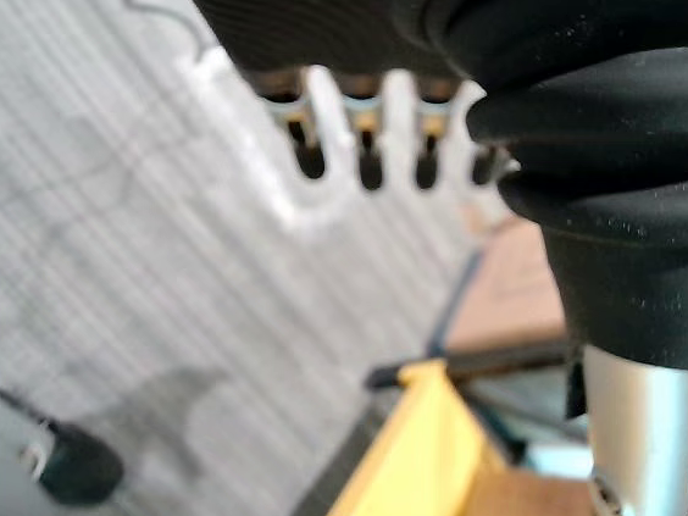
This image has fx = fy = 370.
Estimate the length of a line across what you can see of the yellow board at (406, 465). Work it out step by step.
Actual span ≈ 16.1 cm
Edge pixels: (372, 447), (467, 497)
Span in the image = sqrt((467 - 372)^2 + (497 - 447)^2) = 107 px
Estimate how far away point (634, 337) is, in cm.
5.9
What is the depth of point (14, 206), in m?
0.457
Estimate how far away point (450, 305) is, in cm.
88.7
